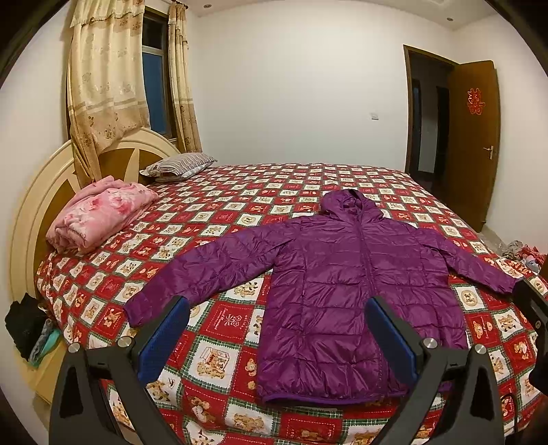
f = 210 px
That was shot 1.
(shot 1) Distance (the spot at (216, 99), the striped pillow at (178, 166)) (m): 1.30
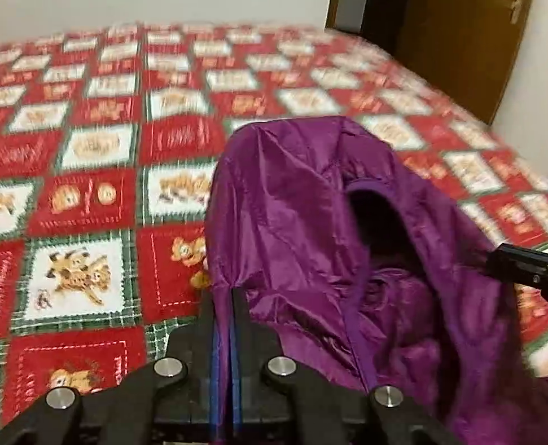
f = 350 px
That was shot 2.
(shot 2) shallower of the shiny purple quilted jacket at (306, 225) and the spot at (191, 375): spot at (191, 375)
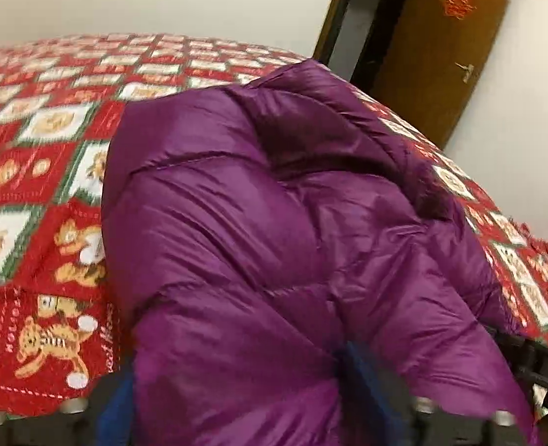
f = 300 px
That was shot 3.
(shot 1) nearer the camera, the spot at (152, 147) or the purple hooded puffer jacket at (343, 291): purple hooded puffer jacket at (343, 291)
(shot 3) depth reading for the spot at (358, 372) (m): 0.09
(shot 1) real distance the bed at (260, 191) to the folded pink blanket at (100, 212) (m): 0.75
